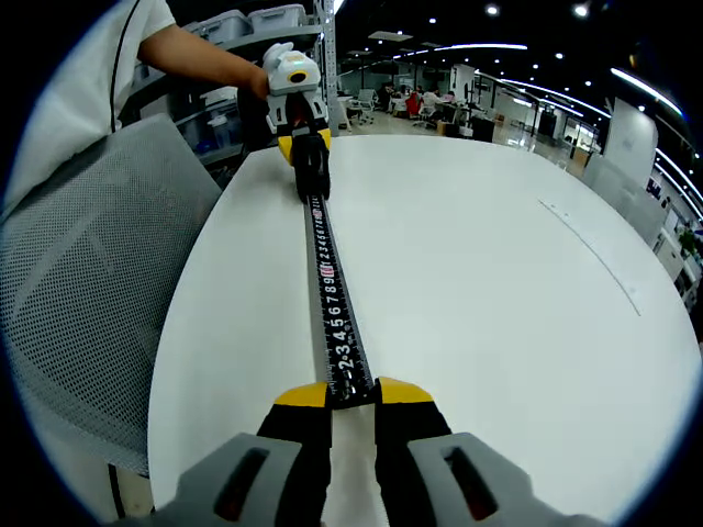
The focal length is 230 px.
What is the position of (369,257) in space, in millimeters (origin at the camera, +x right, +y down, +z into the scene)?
(13, -13, 211)

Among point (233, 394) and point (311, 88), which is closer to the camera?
point (233, 394)

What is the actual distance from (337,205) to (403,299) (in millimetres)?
158

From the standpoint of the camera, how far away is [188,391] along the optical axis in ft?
0.383

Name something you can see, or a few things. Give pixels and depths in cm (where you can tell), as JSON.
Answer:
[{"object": "case", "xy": [310, 167], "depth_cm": 26.4}, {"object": "mesh chair", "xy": [82, 296]}]

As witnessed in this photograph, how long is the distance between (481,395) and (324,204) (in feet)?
0.816

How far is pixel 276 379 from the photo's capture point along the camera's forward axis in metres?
0.131

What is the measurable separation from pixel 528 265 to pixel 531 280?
0.025 meters

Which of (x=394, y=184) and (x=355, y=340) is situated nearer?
(x=355, y=340)

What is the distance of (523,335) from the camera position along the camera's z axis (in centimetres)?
14.5

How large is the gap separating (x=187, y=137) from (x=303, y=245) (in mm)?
1379

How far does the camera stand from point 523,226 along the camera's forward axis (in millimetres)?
255

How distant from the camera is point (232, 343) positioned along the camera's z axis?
148 mm

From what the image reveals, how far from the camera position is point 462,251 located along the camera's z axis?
21.6cm

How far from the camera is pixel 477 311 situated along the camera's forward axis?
165 mm

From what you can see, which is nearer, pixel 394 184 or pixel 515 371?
pixel 515 371

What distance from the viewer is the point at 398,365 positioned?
13.9 centimetres

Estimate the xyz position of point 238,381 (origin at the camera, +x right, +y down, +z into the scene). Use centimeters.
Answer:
(-7.7, 7.3, 12.8)
